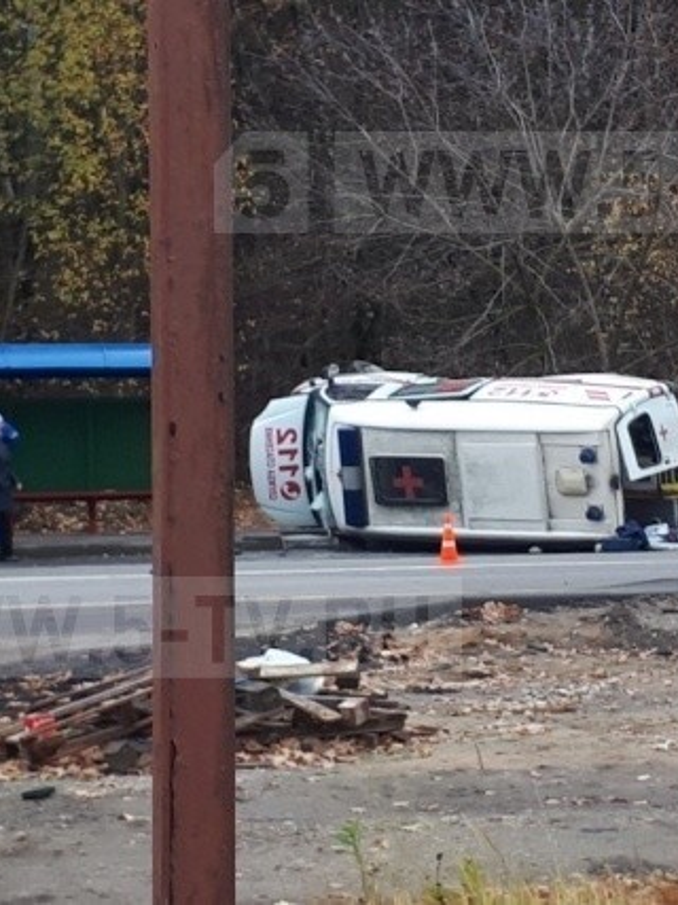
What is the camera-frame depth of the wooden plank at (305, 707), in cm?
1233.6
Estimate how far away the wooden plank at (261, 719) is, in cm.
1221.1
